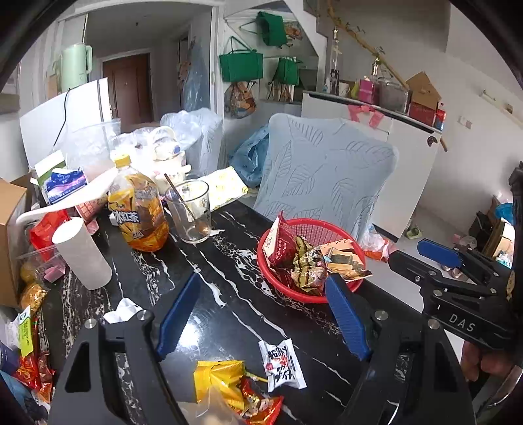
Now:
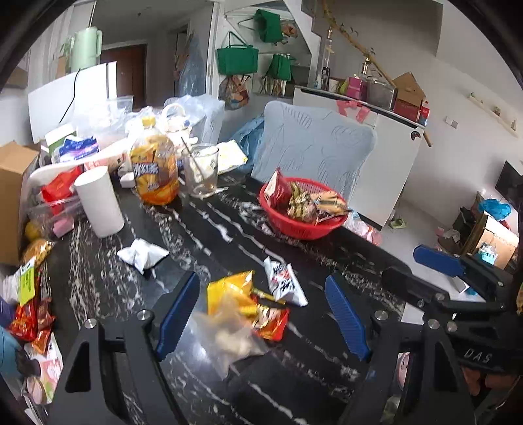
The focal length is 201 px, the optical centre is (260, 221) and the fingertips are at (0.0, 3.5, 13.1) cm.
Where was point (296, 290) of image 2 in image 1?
[293, 378]
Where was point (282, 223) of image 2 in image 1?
[284, 291]
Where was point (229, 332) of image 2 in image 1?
[218, 418]
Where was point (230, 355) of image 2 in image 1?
out of view
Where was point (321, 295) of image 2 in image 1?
[324, 370]
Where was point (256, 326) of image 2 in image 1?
[245, 415]
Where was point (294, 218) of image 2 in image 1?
[298, 287]
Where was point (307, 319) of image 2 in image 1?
[305, 399]
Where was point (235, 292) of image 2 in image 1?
[221, 386]
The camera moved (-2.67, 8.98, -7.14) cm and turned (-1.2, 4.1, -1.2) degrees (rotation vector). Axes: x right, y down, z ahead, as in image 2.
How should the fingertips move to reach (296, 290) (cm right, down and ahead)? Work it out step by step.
In image 1: (293, 378)
Lens distortion: too large to triangulate
Depth by eye ≈ 28.6 cm
Right of the camera ≈ 5.3 cm
Down from the camera ≈ 10.4 cm
Offset = (right, down, depth) - fingertips = (5.3, 10.4, 28.6) - (0.0, 3.5, 13.1) = (5.3, 6.9, 15.5) cm
Is that point where the fingertips would close? no
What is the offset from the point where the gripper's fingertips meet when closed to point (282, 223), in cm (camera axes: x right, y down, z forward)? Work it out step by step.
In image 1: (284, 291)
Lens distortion: small
Without the rotation = (284, 291) rotated by (1.2, -4.1, 1.2) degrees = (268, 286)
Parallax in y = 286 - 223 = 63 px
Pixels from centre = 286 - 221 = 65 px
Depth = (focal length × move down - pixels from centre × move ahead) / parallax = (201 × 8.98 - 65 × (-7.14)) / 63 = (1804.98 - (-464.1)) / 63 = 2269.08 / 63 = 36.0 cm
Right of the camera = (x - centre x) × depth / focal length = (282 - 260) × 36.0 / 201 = 3.9 cm
Down from the camera = (y - centre y) × depth / focal length = (223 - 221) × 36.0 / 201 = 0.4 cm
Offset = (right, down, depth) - fingertips = (3.9, 0.4, 36.0) - (0.0, 3.5, 13.1) = (3.9, -3.1, 22.9) cm
Is that point where the fingertips would close? no
